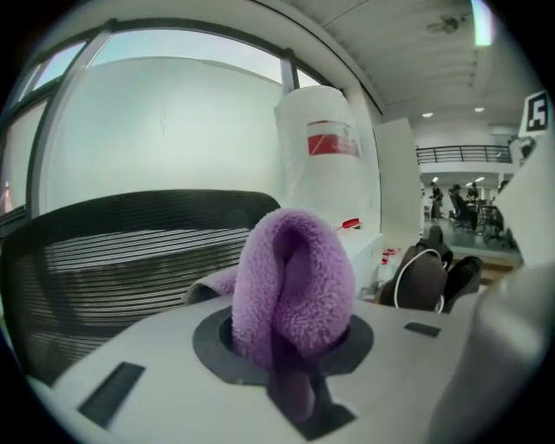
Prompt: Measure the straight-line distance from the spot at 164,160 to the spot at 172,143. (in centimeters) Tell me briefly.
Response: Around 10.4 centimeters.

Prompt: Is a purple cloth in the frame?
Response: Yes.

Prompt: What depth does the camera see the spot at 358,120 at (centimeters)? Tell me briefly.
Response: Roughly 123.7 centimeters.

